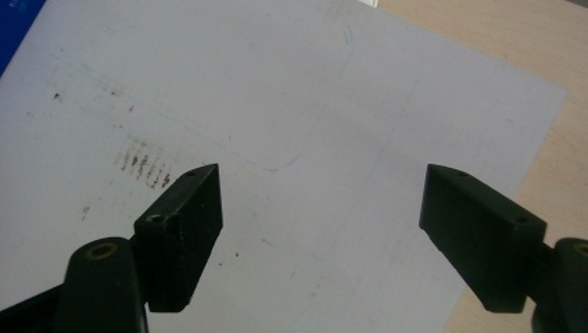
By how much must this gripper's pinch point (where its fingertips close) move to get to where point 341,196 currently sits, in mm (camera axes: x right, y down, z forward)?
(39, 20, 183)

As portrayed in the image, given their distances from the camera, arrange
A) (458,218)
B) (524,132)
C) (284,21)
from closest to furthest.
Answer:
(458,218), (524,132), (284,21)

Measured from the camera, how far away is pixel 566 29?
0.279m

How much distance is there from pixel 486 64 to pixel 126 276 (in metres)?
0.338

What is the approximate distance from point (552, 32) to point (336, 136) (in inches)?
8.78

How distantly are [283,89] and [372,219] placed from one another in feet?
0.524

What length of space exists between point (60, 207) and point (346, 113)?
34.0cm

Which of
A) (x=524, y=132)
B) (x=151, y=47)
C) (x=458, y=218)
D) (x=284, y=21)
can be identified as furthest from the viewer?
(x=151, y=47)

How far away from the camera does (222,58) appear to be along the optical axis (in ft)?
1.081

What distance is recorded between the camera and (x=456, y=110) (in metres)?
0.287

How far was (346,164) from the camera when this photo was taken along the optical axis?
0.298 metres

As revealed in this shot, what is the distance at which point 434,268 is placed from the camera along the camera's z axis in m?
0.276

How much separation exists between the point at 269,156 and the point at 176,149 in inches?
4.11

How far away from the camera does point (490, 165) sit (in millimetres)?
277

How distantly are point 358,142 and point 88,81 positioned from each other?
322mm

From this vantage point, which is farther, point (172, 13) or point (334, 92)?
point (172, 13)

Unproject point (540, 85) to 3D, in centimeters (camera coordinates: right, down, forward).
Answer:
(23.0, -7.6, 27.8)

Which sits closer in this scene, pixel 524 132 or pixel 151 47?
pixel 524 132

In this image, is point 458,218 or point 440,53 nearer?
point 458,218

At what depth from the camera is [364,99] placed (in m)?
0.301

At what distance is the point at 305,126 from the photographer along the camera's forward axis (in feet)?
1.010

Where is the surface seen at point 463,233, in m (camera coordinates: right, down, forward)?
(0.047, 0.018, 0.083)

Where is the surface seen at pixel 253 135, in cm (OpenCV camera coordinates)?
(-4.1, -3.4, 31.6)

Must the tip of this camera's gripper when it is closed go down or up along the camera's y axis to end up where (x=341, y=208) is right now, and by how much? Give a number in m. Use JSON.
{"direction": "down", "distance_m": 0.032}

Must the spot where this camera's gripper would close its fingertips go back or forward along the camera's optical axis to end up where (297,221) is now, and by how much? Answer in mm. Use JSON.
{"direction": "forward", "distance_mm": 188}

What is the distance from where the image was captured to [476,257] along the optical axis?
0.078m

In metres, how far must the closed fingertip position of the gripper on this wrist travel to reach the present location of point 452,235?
0.047
